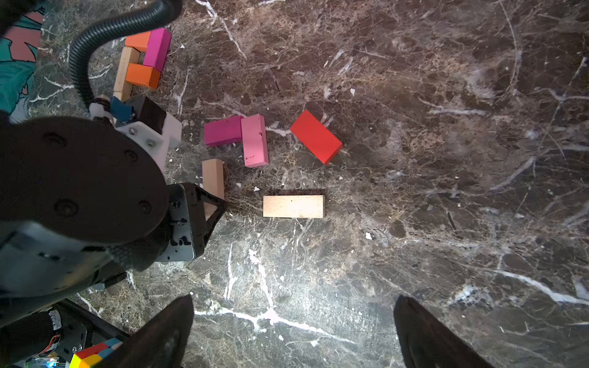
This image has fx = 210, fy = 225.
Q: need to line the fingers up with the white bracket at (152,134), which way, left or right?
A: Left.
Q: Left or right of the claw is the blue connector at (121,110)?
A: Left.
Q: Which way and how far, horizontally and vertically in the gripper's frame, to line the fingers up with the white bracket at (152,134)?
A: 0.131 meters left; 0.045 meters up.
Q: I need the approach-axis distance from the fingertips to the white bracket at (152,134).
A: 0.130 meters.
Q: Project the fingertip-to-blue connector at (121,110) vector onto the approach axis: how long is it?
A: 0.126 meters.
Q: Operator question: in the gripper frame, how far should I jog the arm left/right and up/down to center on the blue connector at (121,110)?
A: 0.150 meters left; 0.065 meters up.
